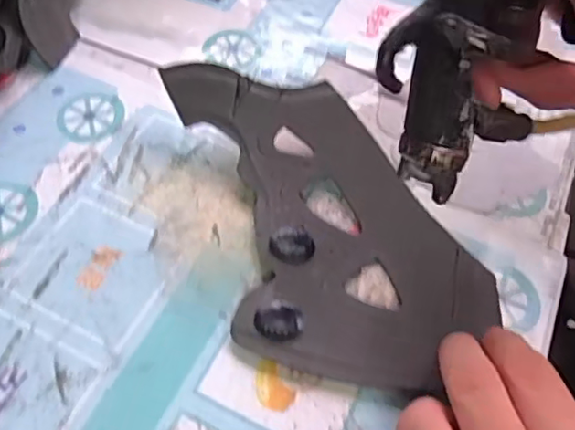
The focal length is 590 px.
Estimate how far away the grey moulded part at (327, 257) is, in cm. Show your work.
Edge pixels: (162, 68), (438, 396)
Real size ≈ 22.9 cm
Size in the image = √((438 - 162)² + (396 - 68)²) = 429 px
Distance from the camera = focal length · real size / size in the image = 590 · 22.9 / 429 = 31.5 cm
